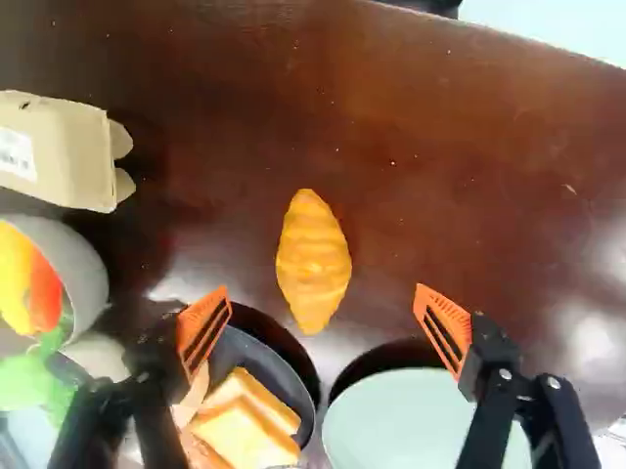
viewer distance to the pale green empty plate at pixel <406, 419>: 0.27 m
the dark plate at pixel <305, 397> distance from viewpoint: 0.28 m
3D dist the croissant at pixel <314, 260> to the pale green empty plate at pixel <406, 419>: 0.23 m
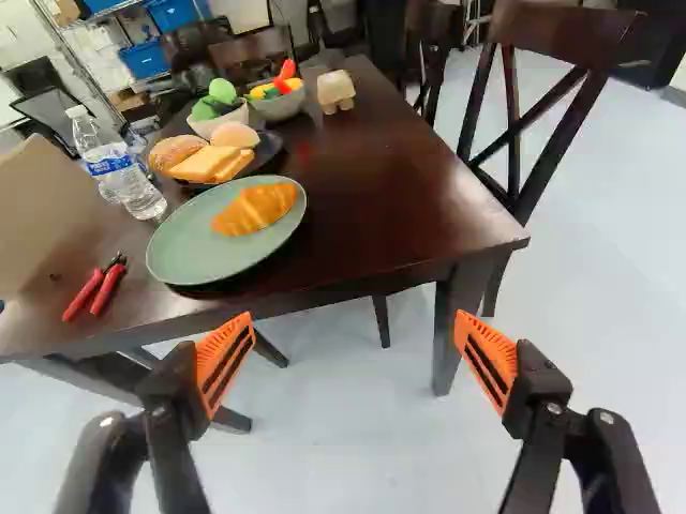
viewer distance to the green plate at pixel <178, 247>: 0.38 m
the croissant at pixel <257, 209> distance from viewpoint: 0.36 m
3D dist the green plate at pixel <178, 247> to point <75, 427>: 1.10 m
